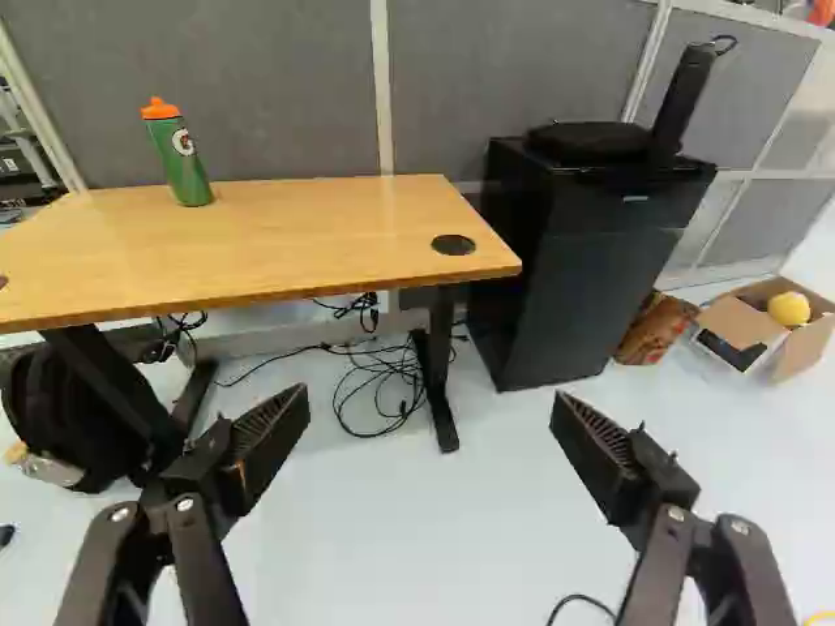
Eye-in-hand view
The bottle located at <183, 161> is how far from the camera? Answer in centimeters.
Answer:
The bottle located at <183, 161> sits about 69.4 centimeters away.
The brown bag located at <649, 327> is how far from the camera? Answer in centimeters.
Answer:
The brown bag located at <649, 327> sits about 121.9 centimeters away.
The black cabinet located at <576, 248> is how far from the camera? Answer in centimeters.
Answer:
The black cabinet located at <576, 248> sits about 83.0 centimeters away.
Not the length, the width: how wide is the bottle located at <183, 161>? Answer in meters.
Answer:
About 0.074 meters, judging by the image.
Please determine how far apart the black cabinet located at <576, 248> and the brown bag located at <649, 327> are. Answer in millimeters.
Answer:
About 650 millimeters.
